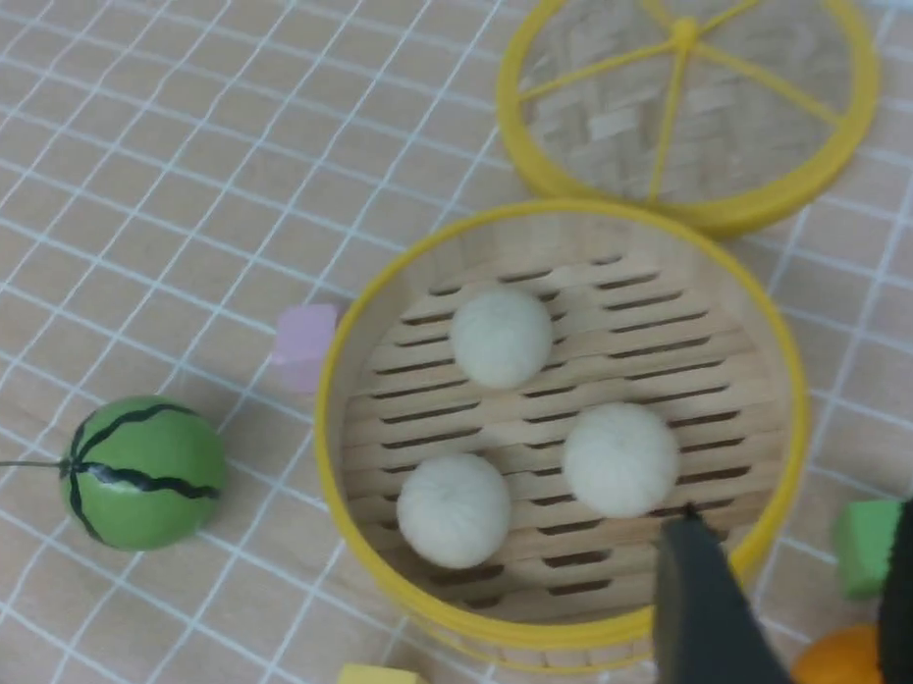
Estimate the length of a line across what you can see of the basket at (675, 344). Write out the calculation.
True size ≈ 21.7 cm
Edges: (365, 566), (760, 288)
Apparent size = √((760 - 365)² + (566 - 288)²) = 483 px
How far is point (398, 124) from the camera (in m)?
0.582
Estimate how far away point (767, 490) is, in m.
0.387
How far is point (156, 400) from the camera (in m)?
0.444
